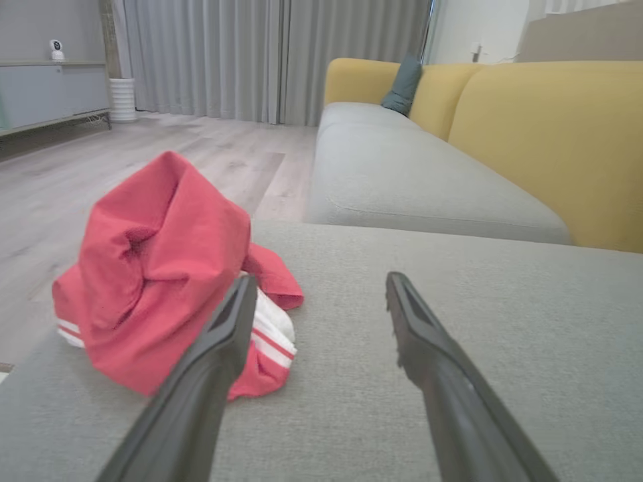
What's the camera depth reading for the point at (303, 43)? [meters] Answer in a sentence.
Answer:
The distance between the camera and the point at (303, 43) comes out to 3.40 m.
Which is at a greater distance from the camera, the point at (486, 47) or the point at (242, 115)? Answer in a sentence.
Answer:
Between the point at (486, 47) and the point at (242, 115), the object deeper in the scene is the point at (242, 115).
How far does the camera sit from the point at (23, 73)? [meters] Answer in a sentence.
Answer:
Measured from the camera, the point at (23, 73) is 1.81 m away.
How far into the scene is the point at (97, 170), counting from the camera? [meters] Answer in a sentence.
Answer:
The point at (97, 170) has a depth from the camera of 1.76 m.
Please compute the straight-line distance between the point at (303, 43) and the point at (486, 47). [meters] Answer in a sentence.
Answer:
The point at (303, 43) and the point at (486, 47) sit about 2.02 m from each other.
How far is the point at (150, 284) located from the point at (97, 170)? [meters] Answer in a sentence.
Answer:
The Euclidean distance from the point at (150, 284) to the point at (97, 170) measures 1.92 m.
